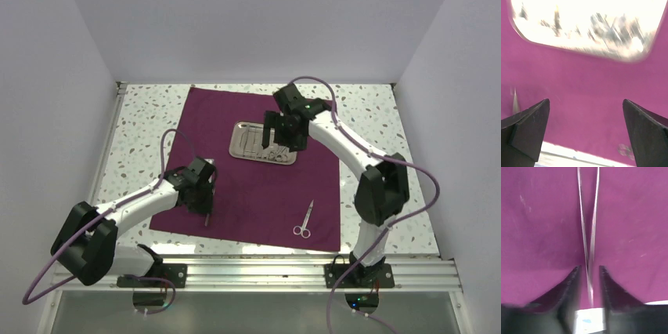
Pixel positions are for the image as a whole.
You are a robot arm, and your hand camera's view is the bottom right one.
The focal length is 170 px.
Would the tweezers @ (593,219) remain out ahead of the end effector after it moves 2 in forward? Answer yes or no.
No
